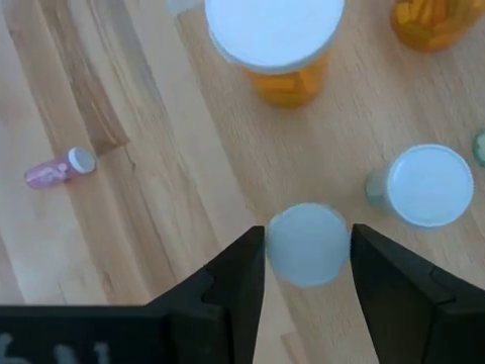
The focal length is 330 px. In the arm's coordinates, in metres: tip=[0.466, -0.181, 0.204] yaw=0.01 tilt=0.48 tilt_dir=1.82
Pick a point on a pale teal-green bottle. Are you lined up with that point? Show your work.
Pale teal-green bottle: pixel (306, 243)
Going straight down, the gripper lands at: (310, 239)
Offset right in the image ≈ -0.001 m
Offset up in the image ≈ -0.001 m
Image right, in the arm's axes = (cos(yaw), sin(yaw)) = (cos(0.01), sin(0.01)) = (1.000, 0.010)
Image up, in the arm's axes = (-sin(yaw), cos(yaw)) = (-0.010, 1.000)
Move = offset right · image right + offset up · image up = -0.001 · (1.000, 0.010) + (-0.001) · (-0.010, 1.000) = (-0.001, -0.001) m
New position = tip + move = (0.466, -0.181) + (-0.001, -0.001) = (0.465, -0.182) m
Distance to move = √((-0.001)² + (-0.001)²) = 0.001 m
Lined up (within 0.02 m)? 0.001 < 0.02, so yes
